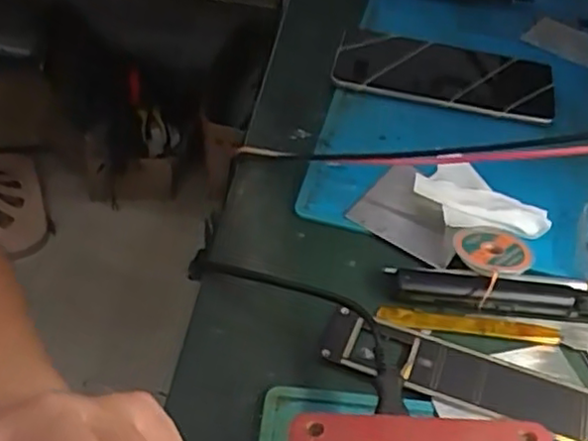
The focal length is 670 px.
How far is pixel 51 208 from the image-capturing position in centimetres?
135.0

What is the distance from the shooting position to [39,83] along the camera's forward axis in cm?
135.1

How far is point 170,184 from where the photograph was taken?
1.358 meters

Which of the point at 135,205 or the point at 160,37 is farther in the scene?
the point at 160,37

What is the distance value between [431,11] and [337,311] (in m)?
0.327

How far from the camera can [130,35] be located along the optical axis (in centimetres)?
155.8

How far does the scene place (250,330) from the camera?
0.340 meters

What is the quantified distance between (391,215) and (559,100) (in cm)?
20.6

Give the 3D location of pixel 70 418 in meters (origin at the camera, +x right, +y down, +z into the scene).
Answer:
(-0.070, 0.063, 0.215)

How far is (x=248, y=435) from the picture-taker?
302 millimetres

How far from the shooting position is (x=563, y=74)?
50.2 cm

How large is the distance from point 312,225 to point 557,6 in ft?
1.080

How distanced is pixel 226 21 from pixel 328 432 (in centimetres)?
128.3

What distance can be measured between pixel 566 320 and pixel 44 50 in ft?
4.053

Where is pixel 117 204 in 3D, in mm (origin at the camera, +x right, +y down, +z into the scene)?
(-353, -32, 1356)

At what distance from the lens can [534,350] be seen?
340 mm

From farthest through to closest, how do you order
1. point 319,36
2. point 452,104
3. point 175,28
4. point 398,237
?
point 175,28 > point 319,36 > point 452,104 > point 398,237

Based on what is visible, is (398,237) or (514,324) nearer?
(514,324)

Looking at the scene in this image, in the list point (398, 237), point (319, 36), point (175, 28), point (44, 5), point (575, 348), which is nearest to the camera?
point (575, 348)

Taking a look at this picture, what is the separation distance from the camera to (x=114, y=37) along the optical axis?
1577 millimetres

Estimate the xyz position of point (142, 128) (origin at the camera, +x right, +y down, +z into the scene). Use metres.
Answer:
(-0.305, -0.186, 1.361)

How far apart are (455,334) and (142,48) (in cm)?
138.3

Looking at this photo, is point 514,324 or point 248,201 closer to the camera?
point 514,324
